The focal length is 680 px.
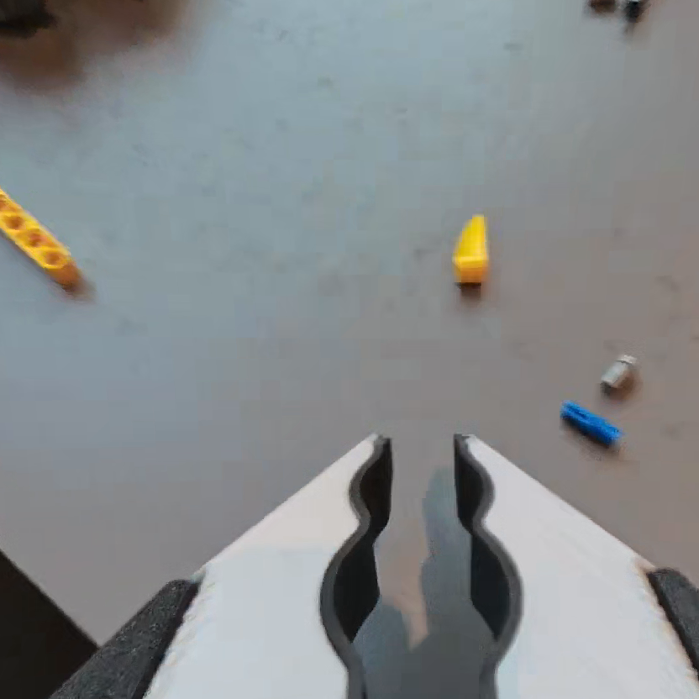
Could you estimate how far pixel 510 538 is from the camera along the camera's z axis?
0.319 ft

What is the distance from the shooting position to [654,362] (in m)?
0.182

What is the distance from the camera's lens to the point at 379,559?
163 mm

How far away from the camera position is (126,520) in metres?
0.174

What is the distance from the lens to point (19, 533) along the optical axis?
175mm

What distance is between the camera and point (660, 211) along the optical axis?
0.673ft

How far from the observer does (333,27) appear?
0.248 metres

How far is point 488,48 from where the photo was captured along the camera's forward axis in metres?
0.239

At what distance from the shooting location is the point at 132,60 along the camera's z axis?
0.247 meters
